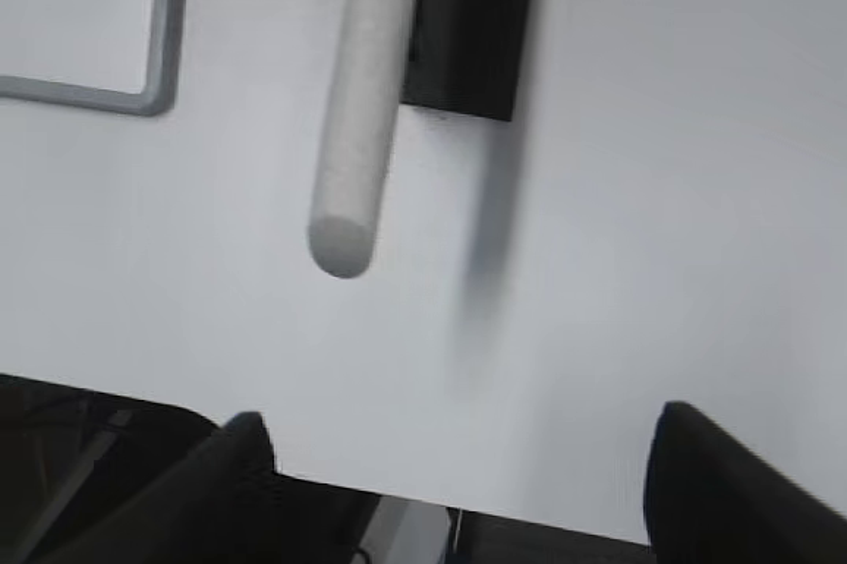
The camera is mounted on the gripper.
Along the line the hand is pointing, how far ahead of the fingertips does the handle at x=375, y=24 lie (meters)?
About 0.112 meters.
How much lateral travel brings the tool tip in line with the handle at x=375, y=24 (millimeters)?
Left by 22 millimeters.
